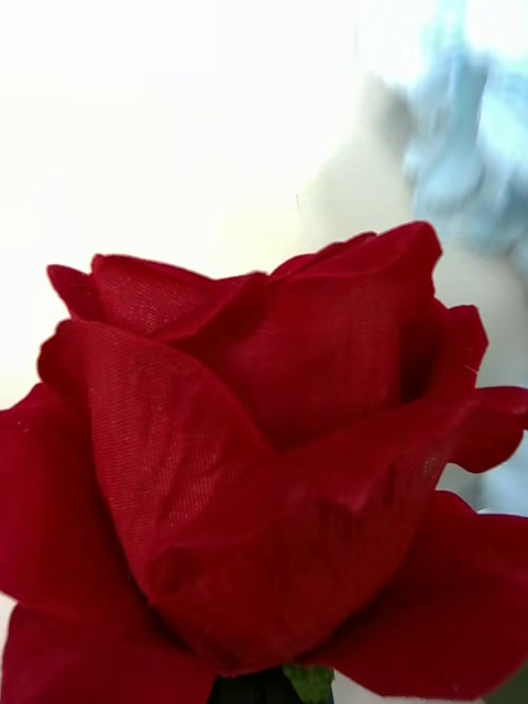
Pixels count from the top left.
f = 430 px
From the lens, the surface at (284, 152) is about 16.5 cm away.
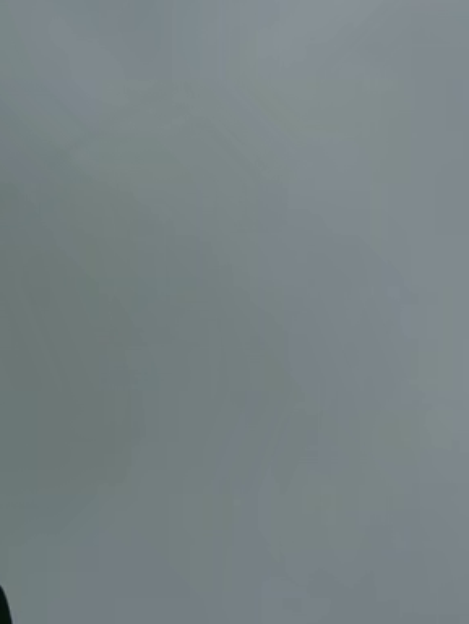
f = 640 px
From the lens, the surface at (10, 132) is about 47.0 cm away.
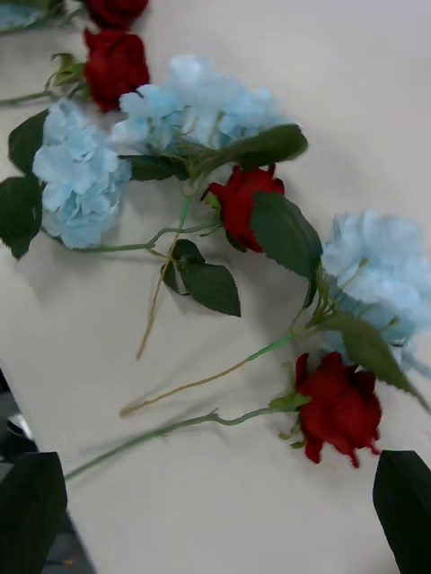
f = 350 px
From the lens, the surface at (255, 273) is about 35.9 cm away.
